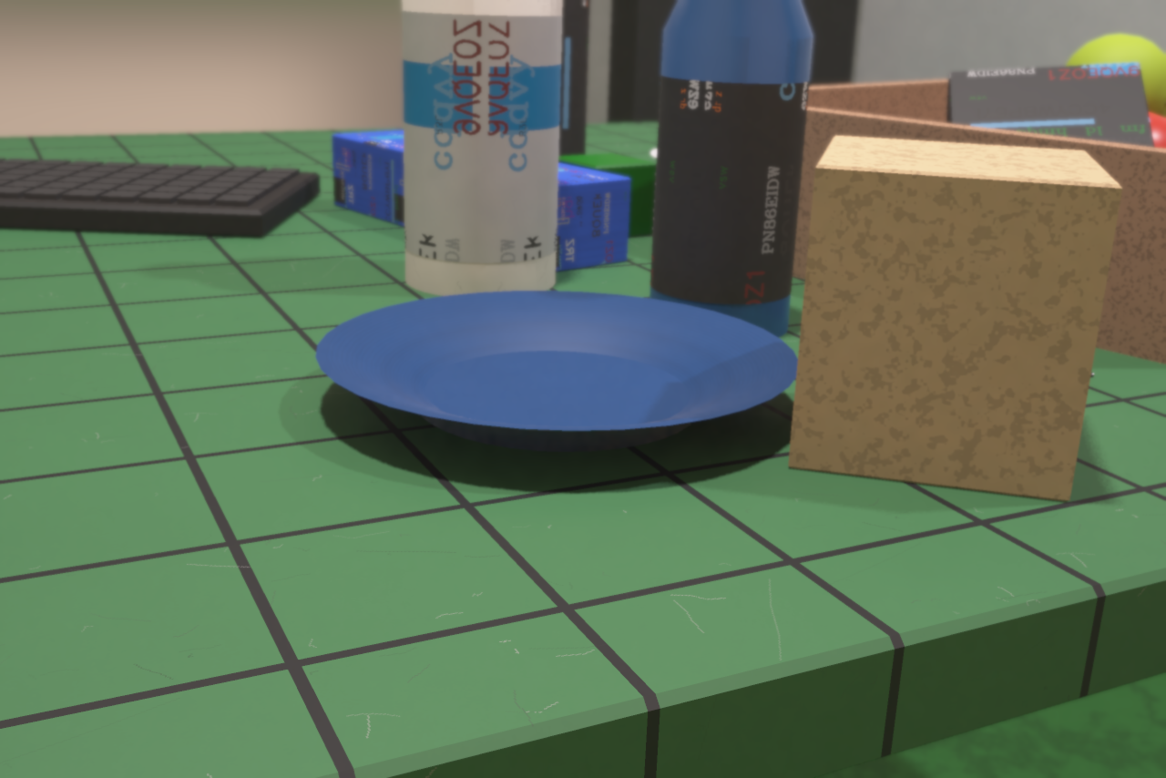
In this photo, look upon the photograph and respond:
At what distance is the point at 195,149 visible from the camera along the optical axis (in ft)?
2.94

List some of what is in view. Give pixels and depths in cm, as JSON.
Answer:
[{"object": "box", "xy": [951, 313], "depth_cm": 31.9}]

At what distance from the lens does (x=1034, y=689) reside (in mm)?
279

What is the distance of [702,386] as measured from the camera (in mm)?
389

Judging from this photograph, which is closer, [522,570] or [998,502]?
[522,570]

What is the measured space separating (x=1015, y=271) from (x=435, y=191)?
25.9cm

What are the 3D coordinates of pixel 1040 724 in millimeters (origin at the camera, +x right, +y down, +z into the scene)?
(516, 378, 1397)

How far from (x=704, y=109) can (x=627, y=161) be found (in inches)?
7.95

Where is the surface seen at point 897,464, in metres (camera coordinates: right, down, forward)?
(0.085, 0.020, 0.334)

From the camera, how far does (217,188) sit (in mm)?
646

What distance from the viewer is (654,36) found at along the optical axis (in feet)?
11.31

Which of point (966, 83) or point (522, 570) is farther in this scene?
point (966, 83)

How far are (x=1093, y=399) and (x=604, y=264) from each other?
0.24 meters

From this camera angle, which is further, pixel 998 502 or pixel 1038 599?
pixel 998 502

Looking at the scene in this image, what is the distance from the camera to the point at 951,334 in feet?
1.05

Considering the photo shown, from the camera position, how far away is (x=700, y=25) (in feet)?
1.41

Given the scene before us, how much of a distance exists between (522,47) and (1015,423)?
0.837 ft

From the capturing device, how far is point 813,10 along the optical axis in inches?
143.68
